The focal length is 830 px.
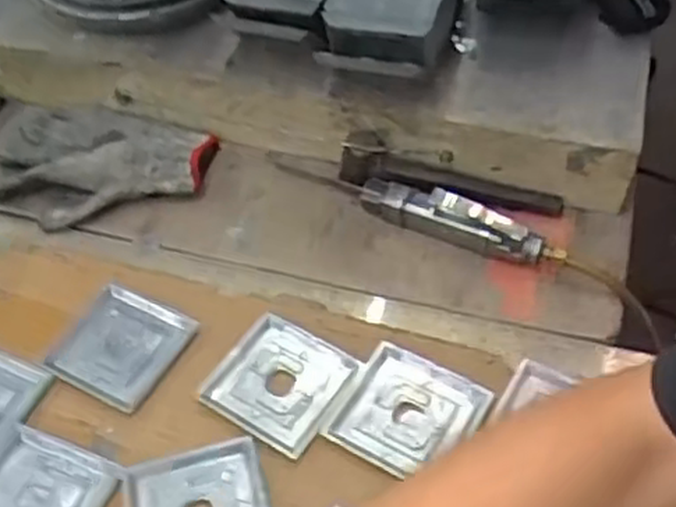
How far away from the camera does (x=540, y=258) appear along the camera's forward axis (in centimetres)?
64.4

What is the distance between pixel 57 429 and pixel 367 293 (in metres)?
0.250

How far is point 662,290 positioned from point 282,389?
3.328 feet

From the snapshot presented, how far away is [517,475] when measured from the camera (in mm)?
347

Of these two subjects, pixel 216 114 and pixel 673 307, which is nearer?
pixel 216 114

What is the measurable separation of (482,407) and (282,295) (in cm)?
17.7

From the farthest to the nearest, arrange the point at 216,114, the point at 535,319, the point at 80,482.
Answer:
the point at 216,114 → the point at 535,319 → the point at 80,482

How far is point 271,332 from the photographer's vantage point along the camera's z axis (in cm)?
61.8

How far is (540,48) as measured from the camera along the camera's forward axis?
0.704 meters

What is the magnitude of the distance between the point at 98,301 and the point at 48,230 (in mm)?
95

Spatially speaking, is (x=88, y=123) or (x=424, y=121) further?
(x=88, y=123)

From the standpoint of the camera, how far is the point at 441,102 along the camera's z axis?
0.674m

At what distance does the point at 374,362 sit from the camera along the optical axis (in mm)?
596

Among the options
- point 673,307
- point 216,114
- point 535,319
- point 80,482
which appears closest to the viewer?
point 80,482

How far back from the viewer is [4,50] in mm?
785

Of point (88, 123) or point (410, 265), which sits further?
point (88, 123)

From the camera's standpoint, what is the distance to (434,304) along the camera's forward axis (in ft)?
2.093

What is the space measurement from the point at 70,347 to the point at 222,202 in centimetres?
18.4

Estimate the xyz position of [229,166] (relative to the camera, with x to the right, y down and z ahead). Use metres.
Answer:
(-0.100, -0.080, 0.760)

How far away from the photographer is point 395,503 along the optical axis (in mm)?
348

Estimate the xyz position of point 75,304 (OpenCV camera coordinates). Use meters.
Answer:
(-0.209, 0.041, 0.657)

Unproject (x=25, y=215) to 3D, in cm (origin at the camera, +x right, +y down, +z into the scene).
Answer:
(-27.7, -3.4, 73.0)
